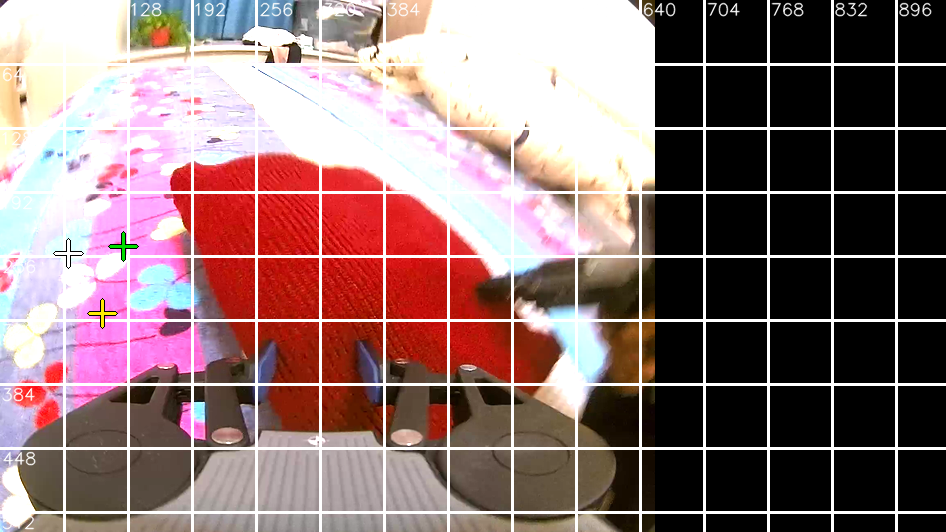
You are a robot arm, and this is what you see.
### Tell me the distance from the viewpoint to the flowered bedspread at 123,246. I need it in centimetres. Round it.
28 centimeters.

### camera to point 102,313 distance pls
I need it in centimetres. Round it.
22 centimeters.

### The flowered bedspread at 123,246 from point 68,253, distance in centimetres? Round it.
7 centimeters.

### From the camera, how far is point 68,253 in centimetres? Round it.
25 centimeters.

